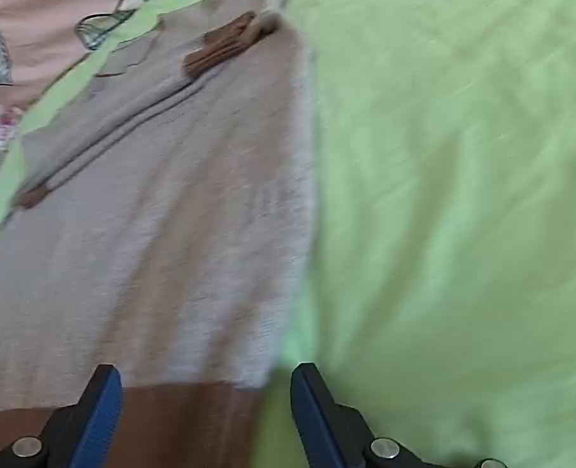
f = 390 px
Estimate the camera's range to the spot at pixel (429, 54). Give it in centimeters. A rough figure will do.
I'd say 17 cm.
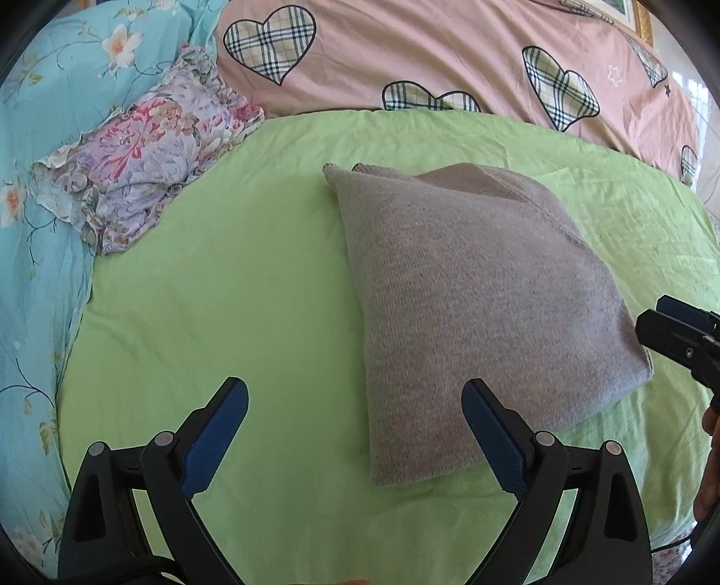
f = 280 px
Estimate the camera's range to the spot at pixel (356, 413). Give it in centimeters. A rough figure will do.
I'd say 16 cm.
